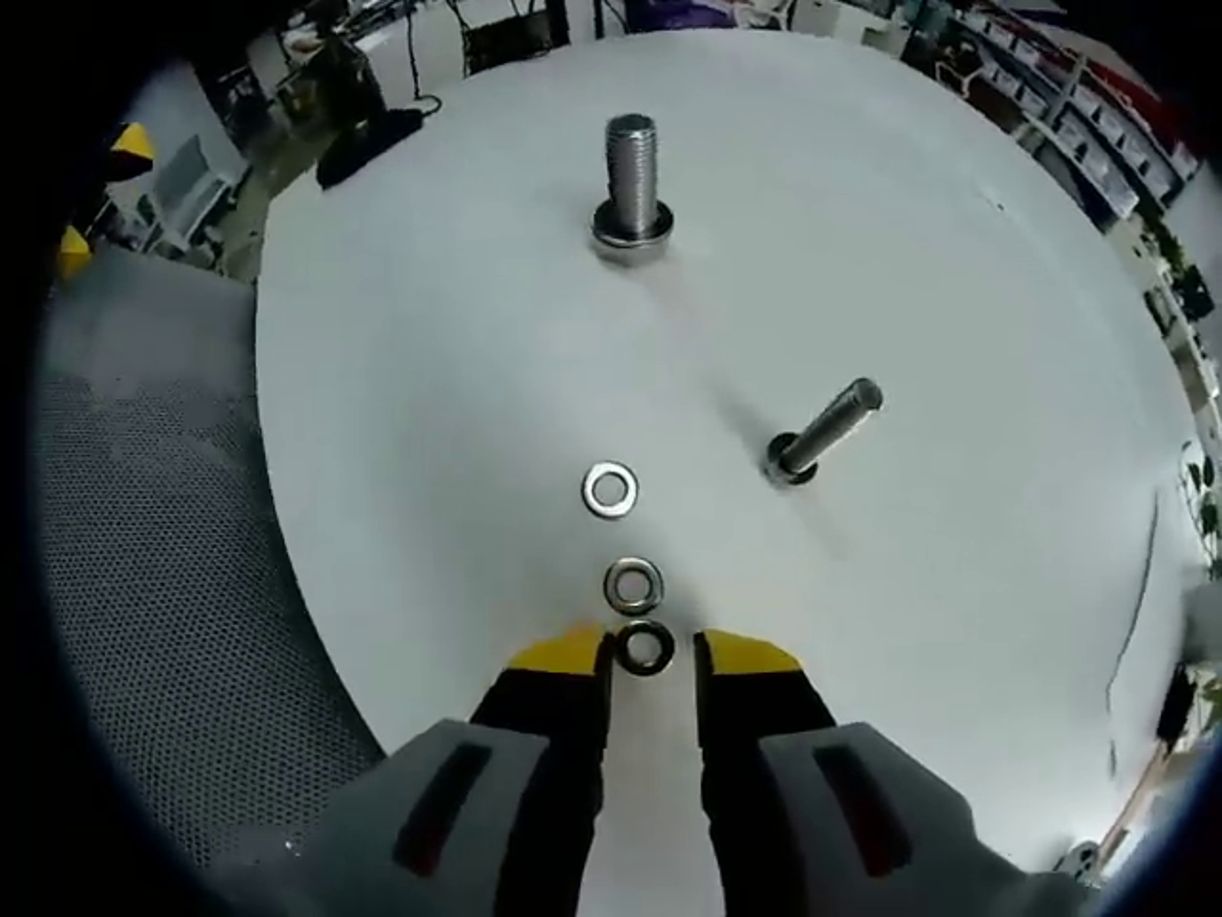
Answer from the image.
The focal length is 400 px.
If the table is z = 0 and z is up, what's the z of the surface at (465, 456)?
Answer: Its height is 0 mm.
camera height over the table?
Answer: It's 134 mm up.
